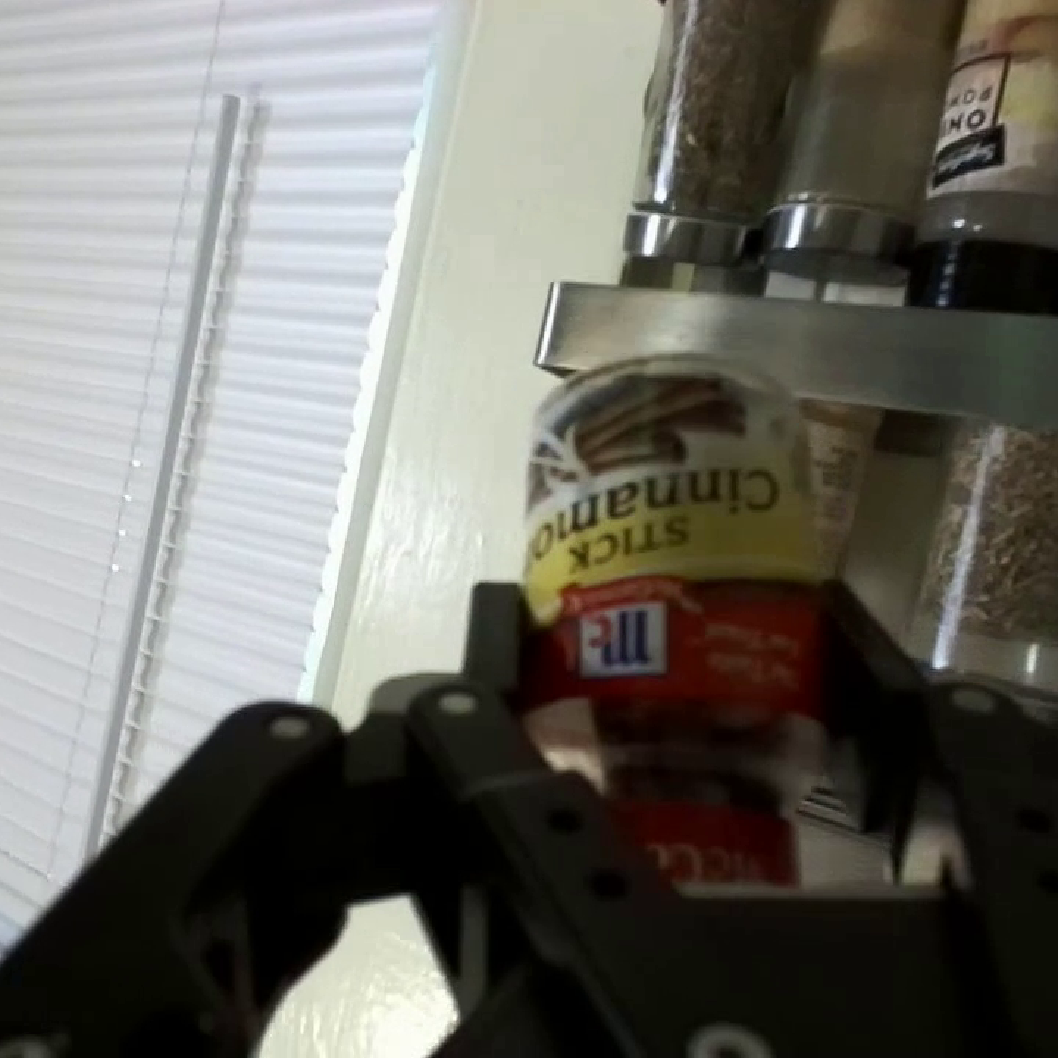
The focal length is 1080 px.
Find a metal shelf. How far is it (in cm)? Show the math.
Pixel: (977, 366)
Endpoints: (960, 417), (969, 313)
Span in pixels = √((969 − 960)² + (417 − 313)²) = 104 px
Actual span ≈ 2.4 cm
Depth = focal length × actual span ÷ span in pixels = 1080 × 2.4 ÷ 104 = 24.9 cm
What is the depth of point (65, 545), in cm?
65.4
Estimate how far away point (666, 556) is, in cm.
14.5
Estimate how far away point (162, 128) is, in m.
0.642
